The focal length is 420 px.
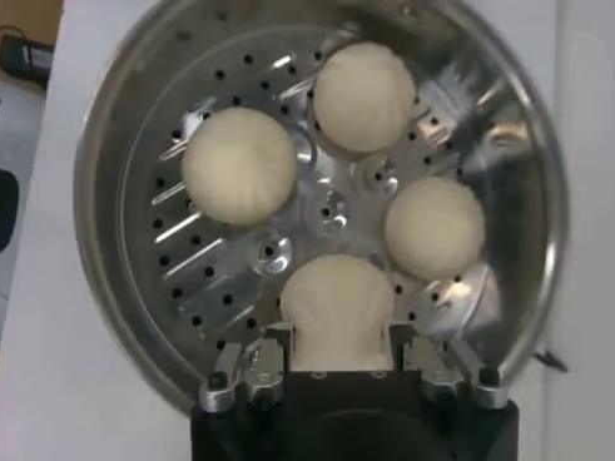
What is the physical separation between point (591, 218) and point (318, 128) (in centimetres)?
38.9

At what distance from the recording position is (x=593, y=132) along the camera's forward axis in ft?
1.635

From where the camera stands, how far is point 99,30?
0.438 metres

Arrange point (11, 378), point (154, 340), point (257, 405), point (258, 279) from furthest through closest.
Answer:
point (11, 378), point (258, 279), point (154, 340), point (257, 405)

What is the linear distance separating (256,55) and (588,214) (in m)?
0.440

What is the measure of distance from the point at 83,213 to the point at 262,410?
0.136 meters

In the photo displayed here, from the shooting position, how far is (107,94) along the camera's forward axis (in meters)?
0.218

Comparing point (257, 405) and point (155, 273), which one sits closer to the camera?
point (257, 405)

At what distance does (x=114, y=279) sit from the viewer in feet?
0.748

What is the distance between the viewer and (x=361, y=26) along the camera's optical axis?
1.018 ft

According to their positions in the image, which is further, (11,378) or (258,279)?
(11,378)

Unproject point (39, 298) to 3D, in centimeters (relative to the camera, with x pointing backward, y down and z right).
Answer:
(-39.8, 6.5, -25.3)

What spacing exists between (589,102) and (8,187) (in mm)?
1012

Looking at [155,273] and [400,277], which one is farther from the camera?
[400,277]

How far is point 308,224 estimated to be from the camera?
305 mm

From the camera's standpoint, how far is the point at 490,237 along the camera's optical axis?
31.3cm

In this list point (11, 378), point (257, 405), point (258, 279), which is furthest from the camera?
point (11, 378)

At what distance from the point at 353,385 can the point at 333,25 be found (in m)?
0.266

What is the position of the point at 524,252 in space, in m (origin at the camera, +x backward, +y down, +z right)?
(-0.285, 0.015, 0.152)

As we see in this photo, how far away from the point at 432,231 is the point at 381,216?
0.045 m

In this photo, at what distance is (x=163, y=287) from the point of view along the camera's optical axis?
0.906 ft

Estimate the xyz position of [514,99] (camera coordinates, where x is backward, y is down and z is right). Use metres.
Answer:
(-0.284, -0.091, 0.144)

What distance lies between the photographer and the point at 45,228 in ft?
1.332
